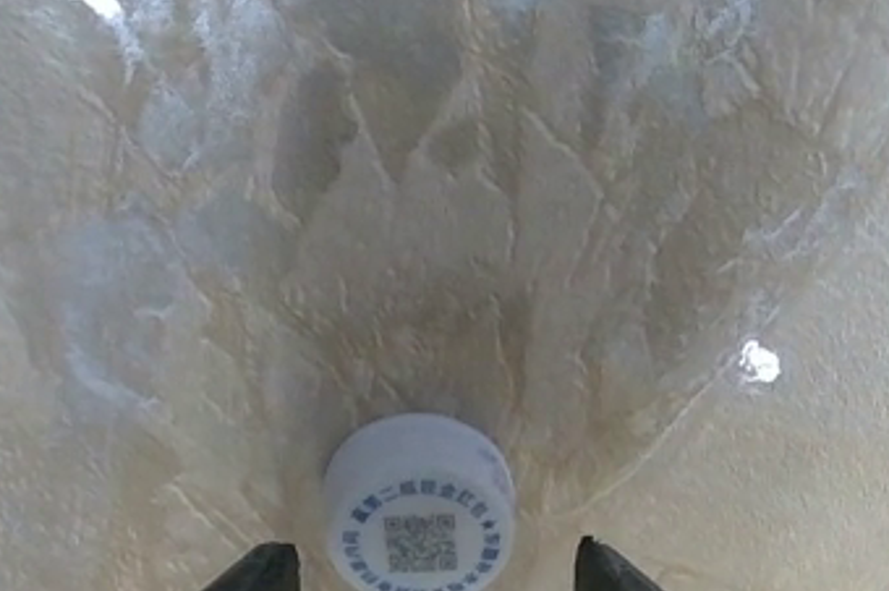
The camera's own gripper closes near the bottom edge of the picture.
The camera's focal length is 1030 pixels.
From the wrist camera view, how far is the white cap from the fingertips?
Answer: 1 centimetre
